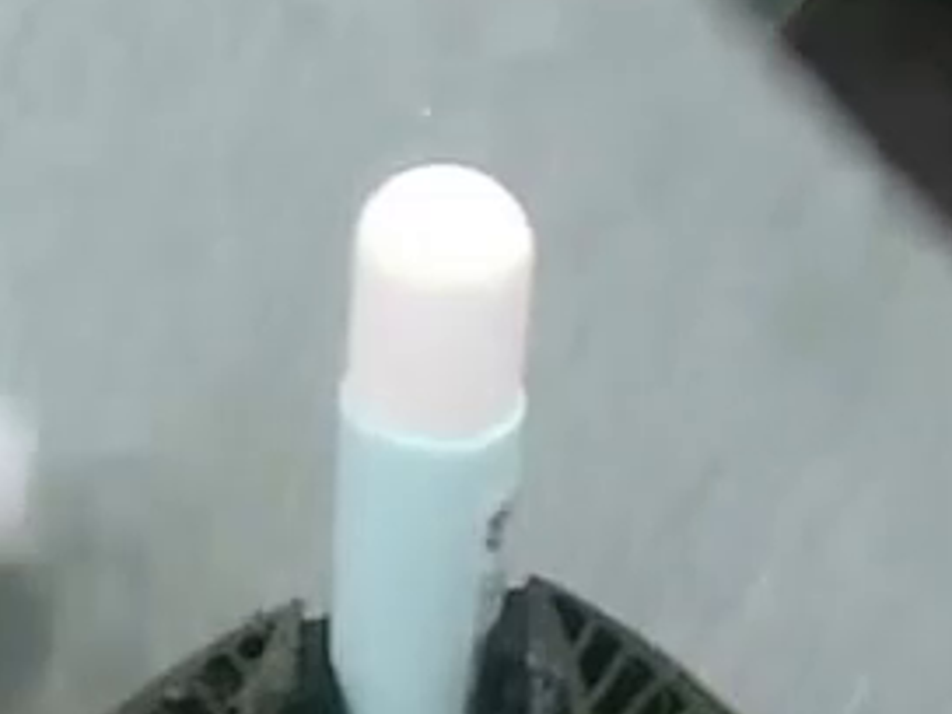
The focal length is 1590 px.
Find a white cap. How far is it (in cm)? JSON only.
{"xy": [442, 299], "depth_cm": 11.3}
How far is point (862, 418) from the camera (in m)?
0.48
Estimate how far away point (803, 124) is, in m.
0.52
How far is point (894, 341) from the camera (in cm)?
49.8
